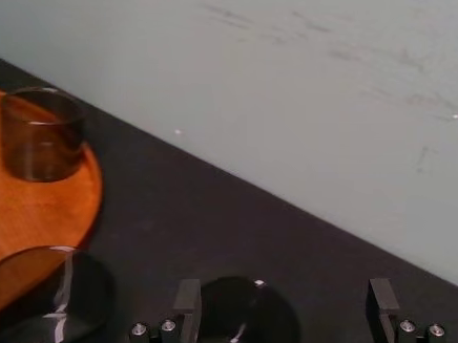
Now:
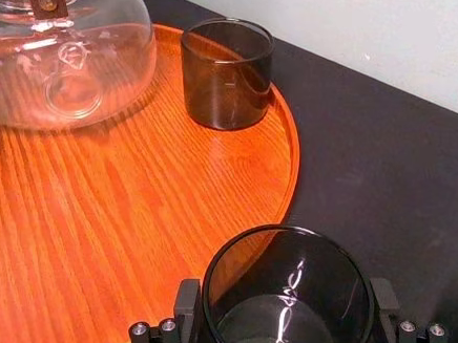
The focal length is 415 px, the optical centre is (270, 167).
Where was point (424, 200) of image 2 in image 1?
[201, 241]
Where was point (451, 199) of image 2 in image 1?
[222, 241]
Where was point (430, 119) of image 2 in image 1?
[219, 182]
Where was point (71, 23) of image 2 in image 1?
out of view
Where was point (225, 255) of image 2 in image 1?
[6, 266]
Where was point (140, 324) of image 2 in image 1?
on the gripper
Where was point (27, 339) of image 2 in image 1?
out of view
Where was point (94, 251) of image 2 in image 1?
out of view
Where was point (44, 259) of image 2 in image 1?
out of view
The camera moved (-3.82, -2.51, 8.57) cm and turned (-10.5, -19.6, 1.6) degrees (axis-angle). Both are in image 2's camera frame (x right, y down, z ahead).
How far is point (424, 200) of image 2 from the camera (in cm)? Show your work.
Same point in image 1: (201, 241)
Lens distortion: small
Corrected for the turn = (201, 241) rotated by (10.5, 19.6, -1.6) degrees = (346, 163)
Parallax in x = 346 - 424 = -78 px
Pixels from centre = 346 - 270 = 76 px
Depth = (focal length * move right - pixels from centre * move ahead) / parallax = (415 * (-3.82) - 76 * 8.57) / (-78) = (-1585.3 - 651.32) / (-78) = -2236.62 / (-78) = 28.7 cm
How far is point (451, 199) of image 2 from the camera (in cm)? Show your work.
Same point in image 1: (222, 241)
Lens distortion: small
Corrected for the turn = (222, 241) rotated by (10.5, 19.6, -1.6) degrees = (367, 163)
Parallax in x = 367 - 451 = -84 px
Pixels from centre = 367 - 270 = 97 px
Depth = (focal length * move right - pixels from centre * move ahead) / parallax = (415 * (-3.82) - 97 * 8.57) / (-84) = (-1585.3 - 831.29) / (-84) = -2416.59 / (-84) = 28.8 cm
